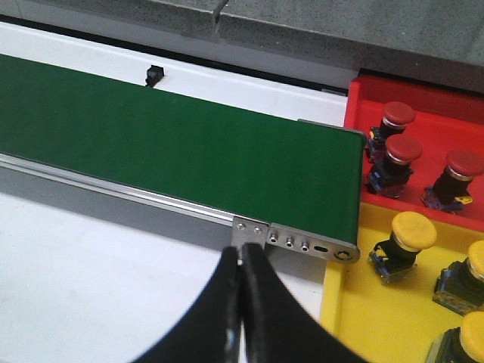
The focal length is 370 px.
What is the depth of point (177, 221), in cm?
40.9
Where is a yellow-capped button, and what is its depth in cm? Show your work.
Pixel: (476, 249)
Edge pixels: (476, 242), (476, 270)
Size in the image = 270 - 242 = 28 px
Physical size ≈ 2.4 cm
Distance from the camera = focal length * physical size / size in the image = 370 * 2.4 / 28 = 31.7 cm
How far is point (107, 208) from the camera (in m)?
0.416
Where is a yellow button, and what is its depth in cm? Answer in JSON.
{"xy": [412, 227], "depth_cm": 32.5}
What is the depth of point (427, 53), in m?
0.501
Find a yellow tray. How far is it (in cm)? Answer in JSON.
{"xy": [389, 323], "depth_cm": 34.4}
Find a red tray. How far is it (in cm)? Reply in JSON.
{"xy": [448, 124], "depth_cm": 54.7}
